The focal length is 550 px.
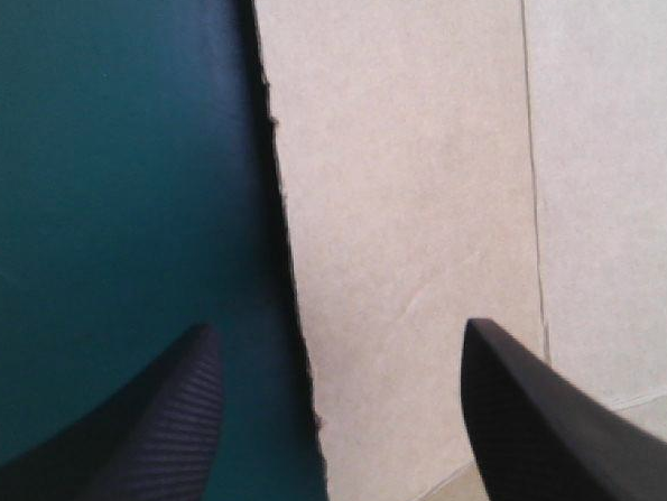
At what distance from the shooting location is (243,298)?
0.190 meters

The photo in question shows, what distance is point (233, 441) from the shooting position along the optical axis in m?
0.199

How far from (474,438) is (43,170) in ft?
0.475

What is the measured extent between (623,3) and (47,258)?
0.700 ft

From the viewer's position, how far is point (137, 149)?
175 millimetres

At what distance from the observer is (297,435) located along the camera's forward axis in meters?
0.203

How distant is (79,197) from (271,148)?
6.2 cm

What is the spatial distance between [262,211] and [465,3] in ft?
0.319

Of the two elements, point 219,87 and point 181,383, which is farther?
point 219,87

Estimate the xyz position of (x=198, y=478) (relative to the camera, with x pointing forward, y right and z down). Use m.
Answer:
(0.106, -0.025, 0.042)

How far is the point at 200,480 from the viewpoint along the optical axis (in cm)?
10.6

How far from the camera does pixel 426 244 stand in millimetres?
195

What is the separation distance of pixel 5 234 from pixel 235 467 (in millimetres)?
109

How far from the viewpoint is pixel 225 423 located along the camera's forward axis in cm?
19.8

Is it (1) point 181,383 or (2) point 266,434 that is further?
(2) point 266,434

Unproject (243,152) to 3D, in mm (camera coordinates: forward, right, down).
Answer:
(181, -29, -32)

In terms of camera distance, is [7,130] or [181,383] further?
[7,130]

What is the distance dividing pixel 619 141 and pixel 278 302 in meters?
0.137

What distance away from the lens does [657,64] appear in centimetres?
20.0

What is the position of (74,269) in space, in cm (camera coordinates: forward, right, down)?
(17.9, -8.2, 0.6)

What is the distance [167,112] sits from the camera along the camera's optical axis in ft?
0.572
